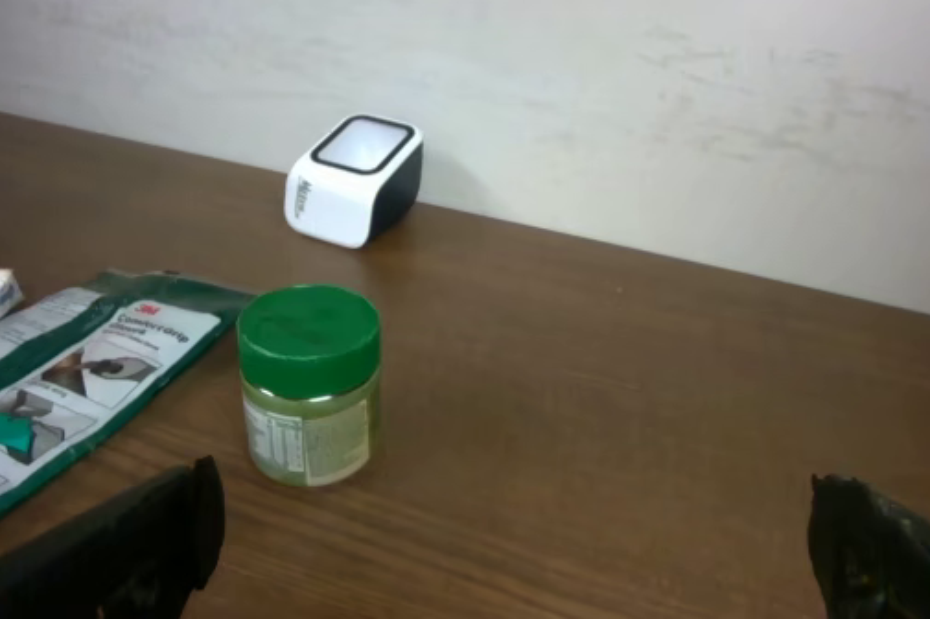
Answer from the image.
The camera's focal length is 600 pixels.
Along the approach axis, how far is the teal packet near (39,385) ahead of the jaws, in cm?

19.0cm

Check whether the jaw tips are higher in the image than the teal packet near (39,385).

No

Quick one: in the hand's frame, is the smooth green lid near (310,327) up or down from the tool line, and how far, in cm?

Down by 6.3cm

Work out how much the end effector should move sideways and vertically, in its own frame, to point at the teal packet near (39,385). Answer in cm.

Left by 24.8cm, then down by 10.8cm

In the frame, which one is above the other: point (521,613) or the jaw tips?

The jaw tips

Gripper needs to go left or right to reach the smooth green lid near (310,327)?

Left

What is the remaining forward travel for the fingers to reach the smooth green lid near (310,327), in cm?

17.4cm

